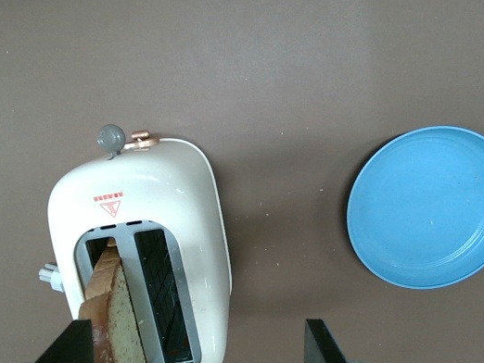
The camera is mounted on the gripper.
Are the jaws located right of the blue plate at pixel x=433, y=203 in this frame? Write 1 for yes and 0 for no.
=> 0
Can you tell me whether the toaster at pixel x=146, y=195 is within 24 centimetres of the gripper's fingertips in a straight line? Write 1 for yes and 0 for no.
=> 1
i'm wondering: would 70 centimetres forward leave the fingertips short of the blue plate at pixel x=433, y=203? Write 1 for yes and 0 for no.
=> 0
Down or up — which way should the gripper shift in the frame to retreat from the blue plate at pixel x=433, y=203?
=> down
